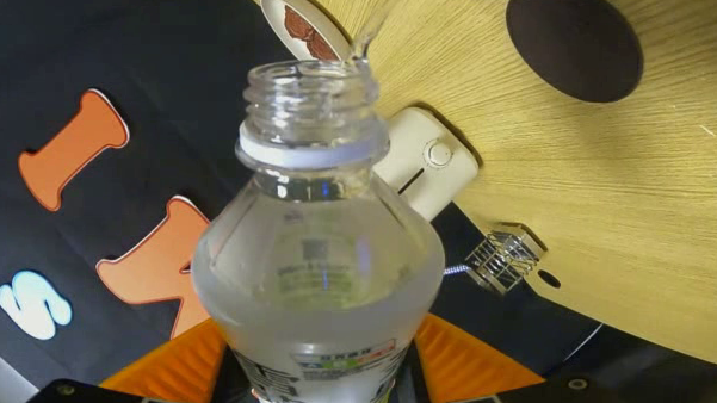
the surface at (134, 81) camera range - 25.9 in
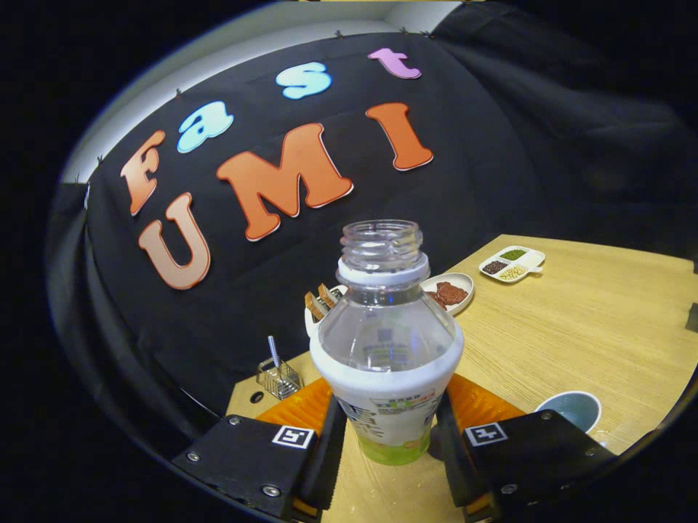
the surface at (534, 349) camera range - 10.7 in
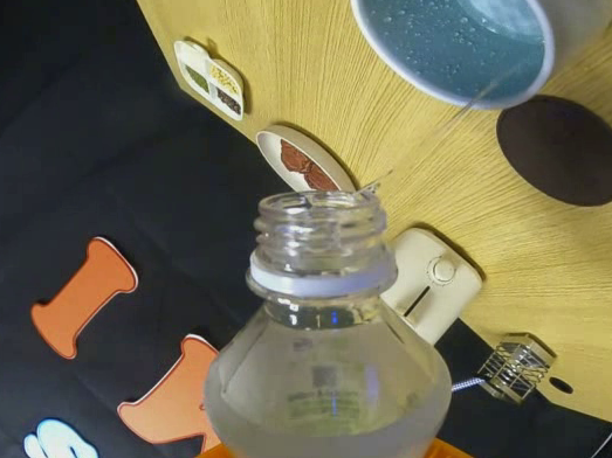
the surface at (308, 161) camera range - 20.8 in
